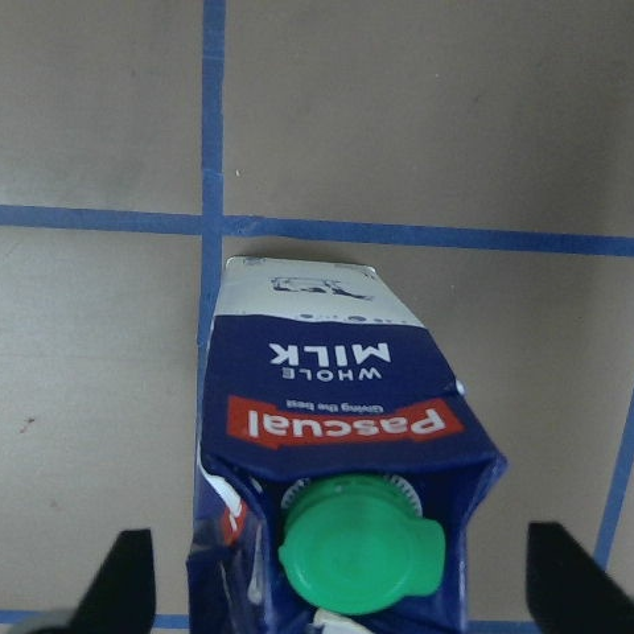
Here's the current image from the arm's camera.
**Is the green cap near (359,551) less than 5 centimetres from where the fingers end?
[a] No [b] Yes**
[b] Yes

